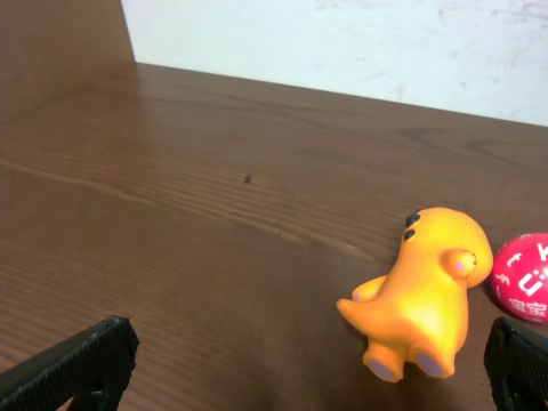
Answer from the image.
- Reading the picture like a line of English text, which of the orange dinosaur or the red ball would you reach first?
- The orange dinosaur.
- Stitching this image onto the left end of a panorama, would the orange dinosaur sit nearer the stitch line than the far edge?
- Yes.
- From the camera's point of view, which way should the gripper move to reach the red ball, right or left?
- Right.
